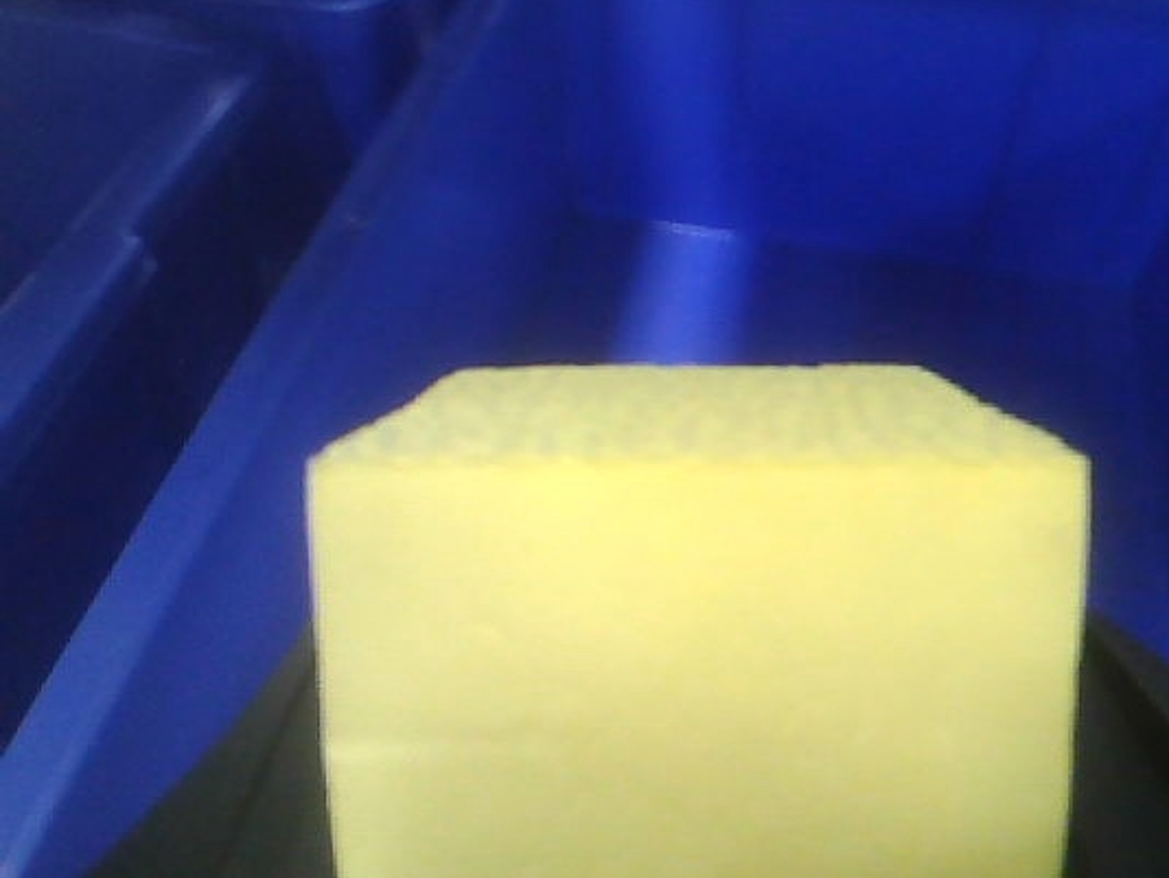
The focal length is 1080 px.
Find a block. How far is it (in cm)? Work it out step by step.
Pixel: (701, 651)
Edges: (318, 660), (1078, 660)
Apparent span = 1078 - 318 = 760 px
Actual span ≈ 5.7 cm
Depth = focal length · actual span / apparent span = 1080 · 5.7 / 760 = 8.1 cm
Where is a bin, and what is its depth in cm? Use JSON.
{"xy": [920, 147], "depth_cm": 52.7}
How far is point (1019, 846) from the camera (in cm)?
8.4
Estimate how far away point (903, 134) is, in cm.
52.3
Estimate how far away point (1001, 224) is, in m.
0.552
